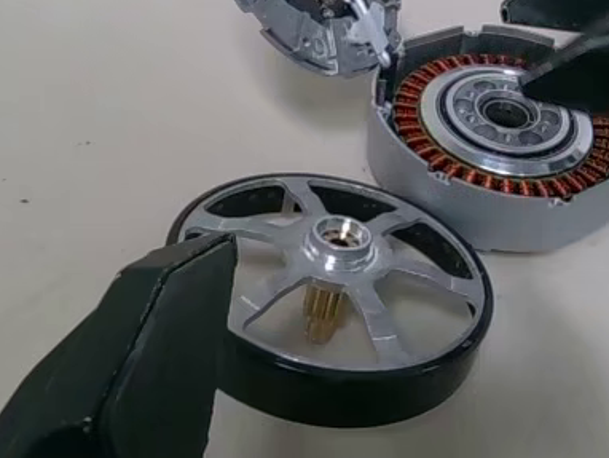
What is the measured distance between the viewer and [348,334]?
0.538ft

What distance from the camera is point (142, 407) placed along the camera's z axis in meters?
0.07

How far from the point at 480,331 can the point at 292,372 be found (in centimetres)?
4.8

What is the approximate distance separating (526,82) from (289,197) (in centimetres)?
7.1

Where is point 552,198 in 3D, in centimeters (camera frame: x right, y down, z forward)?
(6.8, -0.8, 16.6)

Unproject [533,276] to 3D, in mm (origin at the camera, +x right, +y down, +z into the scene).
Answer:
(67, 14, 179)

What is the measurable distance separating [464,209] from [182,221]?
7.5cm

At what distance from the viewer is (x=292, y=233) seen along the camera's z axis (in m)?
0.15

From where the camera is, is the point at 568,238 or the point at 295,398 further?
the point at 568,238

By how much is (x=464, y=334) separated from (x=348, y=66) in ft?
0.30

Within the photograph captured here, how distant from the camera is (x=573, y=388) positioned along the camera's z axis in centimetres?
15.7

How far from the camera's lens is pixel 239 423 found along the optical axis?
0.495ft

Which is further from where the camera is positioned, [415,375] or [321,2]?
[321,2]

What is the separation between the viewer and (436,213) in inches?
7.02

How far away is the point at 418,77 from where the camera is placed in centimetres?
20.7

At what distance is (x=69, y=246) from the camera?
7.16 inches
